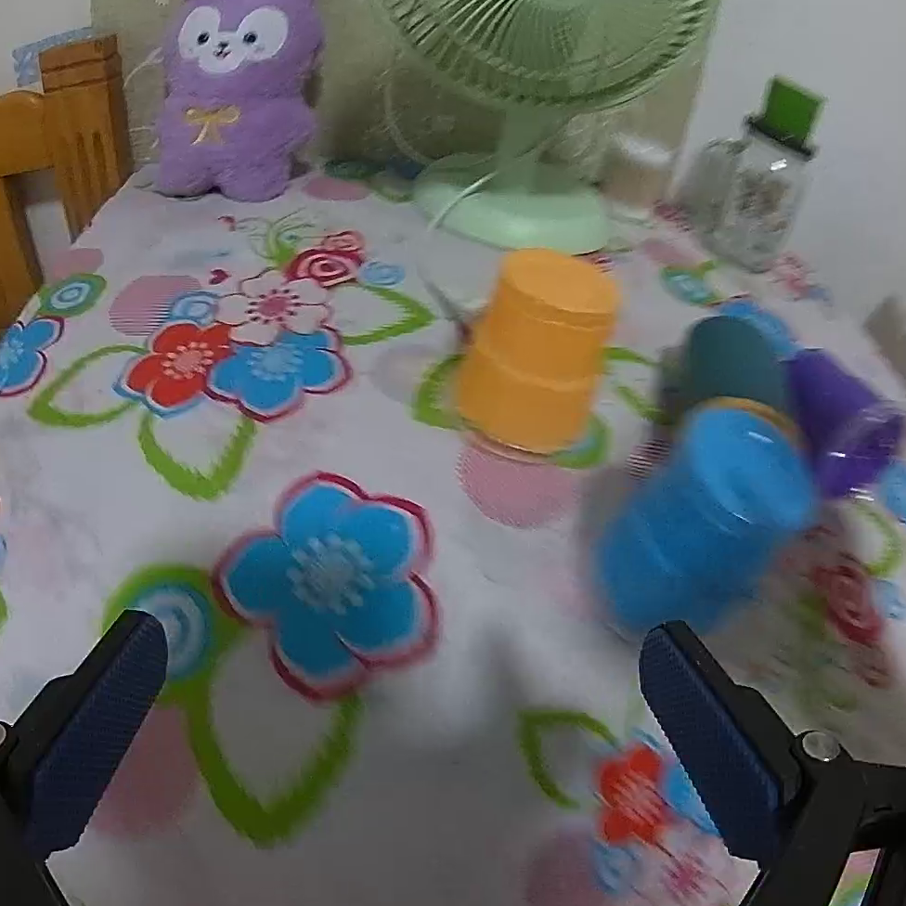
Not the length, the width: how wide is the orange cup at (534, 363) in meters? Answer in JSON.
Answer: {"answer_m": 0.058}
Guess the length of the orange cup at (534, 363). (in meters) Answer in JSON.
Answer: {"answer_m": 0.089}
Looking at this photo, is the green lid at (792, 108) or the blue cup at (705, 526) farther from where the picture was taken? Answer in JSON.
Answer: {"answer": "green lid"}
